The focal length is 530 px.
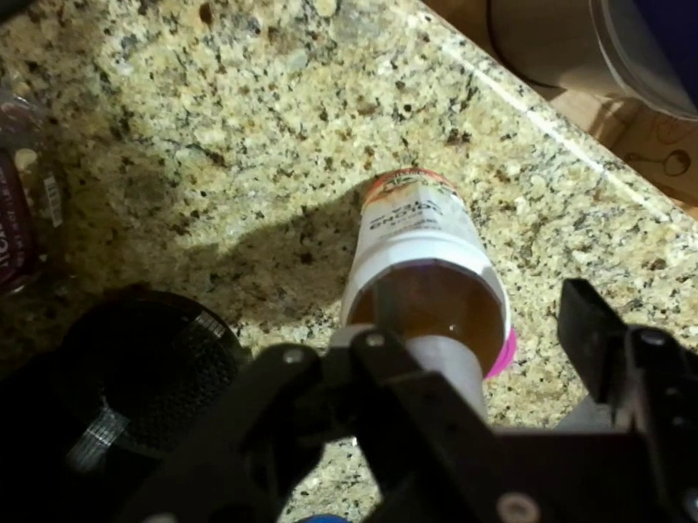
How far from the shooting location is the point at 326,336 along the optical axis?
379mm

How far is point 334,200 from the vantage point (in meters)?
0.34

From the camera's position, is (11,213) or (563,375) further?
(563,375)

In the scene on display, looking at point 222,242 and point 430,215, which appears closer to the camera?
point 430,215

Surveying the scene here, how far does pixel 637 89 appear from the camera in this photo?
0.51m

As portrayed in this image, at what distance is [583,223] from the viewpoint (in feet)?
1.09

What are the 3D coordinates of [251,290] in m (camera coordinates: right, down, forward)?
(-0.066, 0.020, 0.371)

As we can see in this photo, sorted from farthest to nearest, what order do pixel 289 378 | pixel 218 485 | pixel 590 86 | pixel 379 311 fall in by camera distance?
pixel 590 86
pixel 379 311
pixel 289 378
pixel 218 485

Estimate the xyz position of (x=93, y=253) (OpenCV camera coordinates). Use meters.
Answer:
(-0.170, -0.005, 0.371)

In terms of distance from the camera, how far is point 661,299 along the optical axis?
1.139ft

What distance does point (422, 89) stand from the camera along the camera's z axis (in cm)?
31.4

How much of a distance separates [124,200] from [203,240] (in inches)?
2.14

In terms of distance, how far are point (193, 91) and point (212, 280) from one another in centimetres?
12.3

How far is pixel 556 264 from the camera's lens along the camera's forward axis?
34.5 cm

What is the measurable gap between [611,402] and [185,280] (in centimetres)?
30.1

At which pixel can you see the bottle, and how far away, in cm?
(423, 242), 18.7 cm

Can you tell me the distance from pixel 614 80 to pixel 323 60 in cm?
37.6

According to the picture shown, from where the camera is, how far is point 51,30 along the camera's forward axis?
0.32 meters
